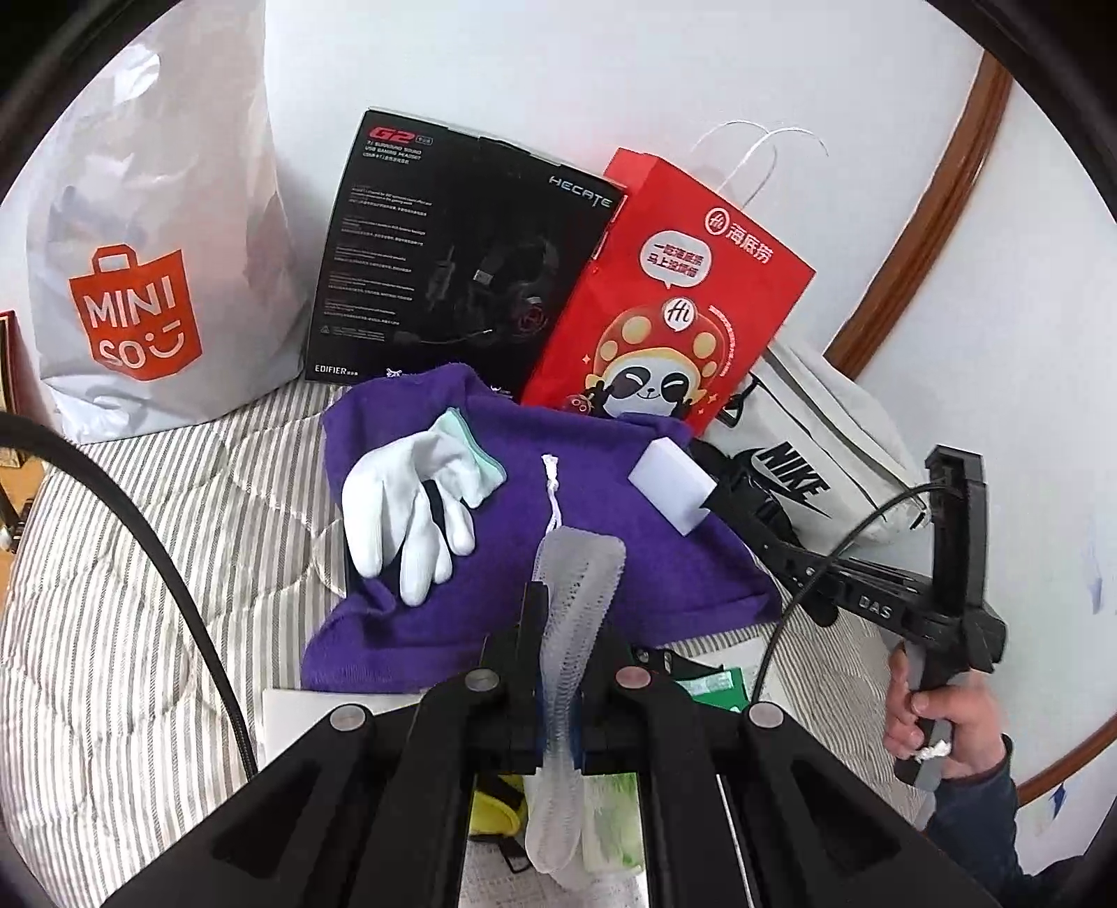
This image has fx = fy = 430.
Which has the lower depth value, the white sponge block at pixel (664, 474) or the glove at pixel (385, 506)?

The closer one is the glove.

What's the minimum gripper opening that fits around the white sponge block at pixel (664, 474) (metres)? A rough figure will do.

Something like 0.06 metres.

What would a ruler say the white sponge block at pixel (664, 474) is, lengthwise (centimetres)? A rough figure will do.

8 centimetres.

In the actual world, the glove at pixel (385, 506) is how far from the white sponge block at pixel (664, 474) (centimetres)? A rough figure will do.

Looks like 26 centimetres.

